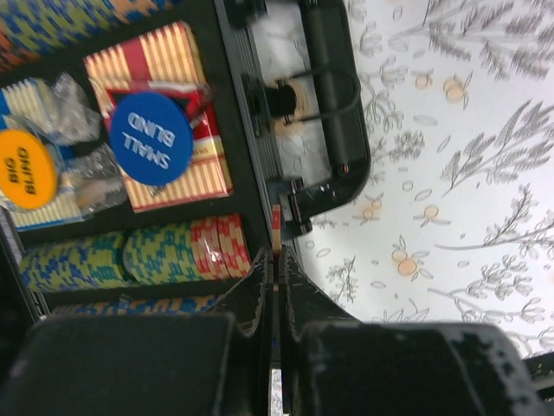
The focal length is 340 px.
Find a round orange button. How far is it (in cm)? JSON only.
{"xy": [28, 169], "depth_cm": 20.3}
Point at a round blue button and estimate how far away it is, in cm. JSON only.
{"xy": [151, 133], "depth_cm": 17.4}
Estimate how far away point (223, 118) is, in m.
0.184
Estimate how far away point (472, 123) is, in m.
0.201
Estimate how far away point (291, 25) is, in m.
0.212
